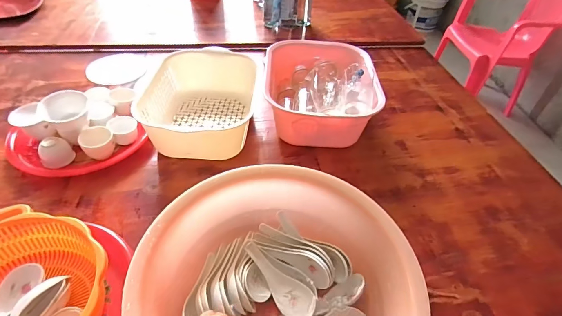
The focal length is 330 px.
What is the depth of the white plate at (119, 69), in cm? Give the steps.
Opposite edges: (84, 73), (147, 66)
Physical size ≈ 15.9 cm
Size in the image = √((147 - 84)² + (73 - 66)²) = 63 px
Depth = focal length · physical size / size in the image = 330 · 15.9 / 63 = 83.3 cm
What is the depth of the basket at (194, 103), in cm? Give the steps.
Opposite edges: (131, 108), (254, 108)
Physical size ≈ 25.6 cm
Size in the image = 254 - 131 = 123 px
Depth = focal length · physical size / size in the image = 330 · 25.6 / 123 = 68.7 cm
